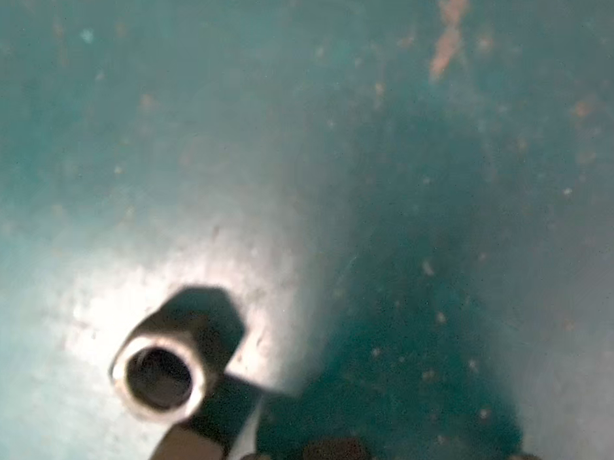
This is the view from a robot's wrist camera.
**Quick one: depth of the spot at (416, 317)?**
Its depth is about 8.7 cm.

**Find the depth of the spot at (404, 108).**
Depth: 8.0 cm.

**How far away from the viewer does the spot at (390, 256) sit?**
Somewhere near 8.5 cm.

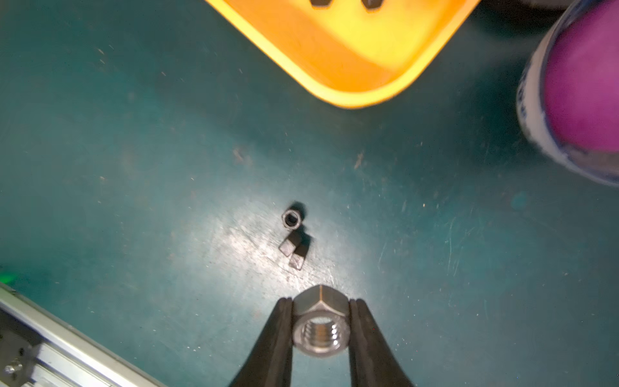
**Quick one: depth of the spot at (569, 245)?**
Its depth is about 18.5 cm.

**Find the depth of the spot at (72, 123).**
Depth: 22.5 cm.

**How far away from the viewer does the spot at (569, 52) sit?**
Somewhere near 12.8 cm.

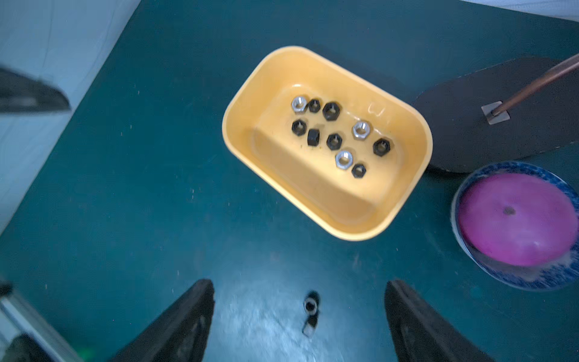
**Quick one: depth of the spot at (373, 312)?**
Its depth is about 25.6 cm.

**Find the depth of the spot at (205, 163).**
Depth: 34.4 cm.

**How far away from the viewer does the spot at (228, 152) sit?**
Somewhere near 34.3 cm.

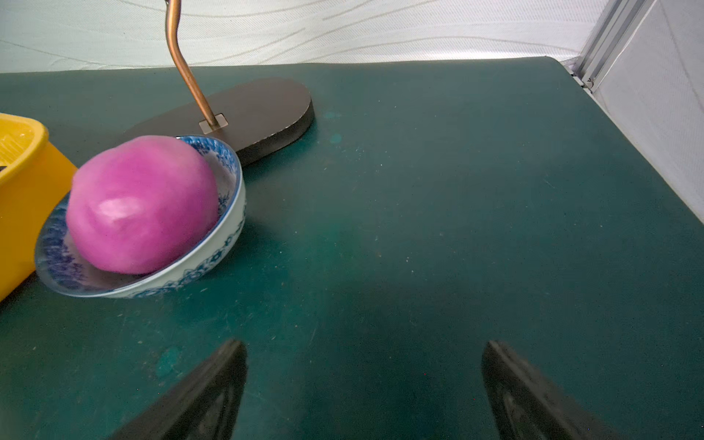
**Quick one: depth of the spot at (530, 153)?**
Its depth is about 25.2 cm.

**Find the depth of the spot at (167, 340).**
Depth: 16.1 cm.

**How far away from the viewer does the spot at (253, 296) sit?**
Somewhere near 17.5 cm.

